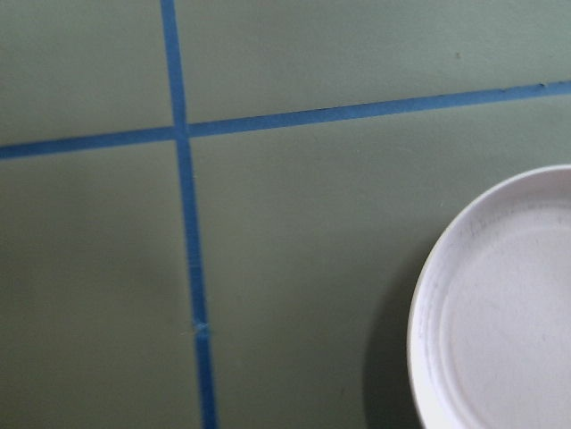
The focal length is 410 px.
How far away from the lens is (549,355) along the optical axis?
0.276 metres

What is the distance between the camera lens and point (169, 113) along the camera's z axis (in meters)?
0.290

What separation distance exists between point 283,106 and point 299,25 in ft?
0.203

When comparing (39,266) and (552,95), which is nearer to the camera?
(39,266)

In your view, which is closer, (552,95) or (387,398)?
(387,398)

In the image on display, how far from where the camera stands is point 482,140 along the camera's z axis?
29.9 cm

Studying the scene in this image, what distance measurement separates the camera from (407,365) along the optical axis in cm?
28.0

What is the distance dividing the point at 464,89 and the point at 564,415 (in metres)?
0.231

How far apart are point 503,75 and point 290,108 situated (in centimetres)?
16.0

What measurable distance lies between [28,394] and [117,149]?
0.170m

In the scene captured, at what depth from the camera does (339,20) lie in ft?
0.992

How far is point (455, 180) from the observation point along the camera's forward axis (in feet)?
0.967

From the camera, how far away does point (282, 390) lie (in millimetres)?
276

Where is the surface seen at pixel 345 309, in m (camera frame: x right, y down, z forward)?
(0.041, 0.063, 0.283)

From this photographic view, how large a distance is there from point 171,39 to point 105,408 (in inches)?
10.01

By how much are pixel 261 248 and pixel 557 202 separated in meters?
0.203

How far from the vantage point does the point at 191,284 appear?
280 millimetres

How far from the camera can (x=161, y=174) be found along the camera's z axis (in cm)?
28.6

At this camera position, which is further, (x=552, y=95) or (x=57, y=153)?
(x=552, y=95)

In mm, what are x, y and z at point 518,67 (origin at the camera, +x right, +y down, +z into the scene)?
(172, -110, 306)

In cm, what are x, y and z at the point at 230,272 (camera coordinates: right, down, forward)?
(-3.8, 3.7, 28.2)
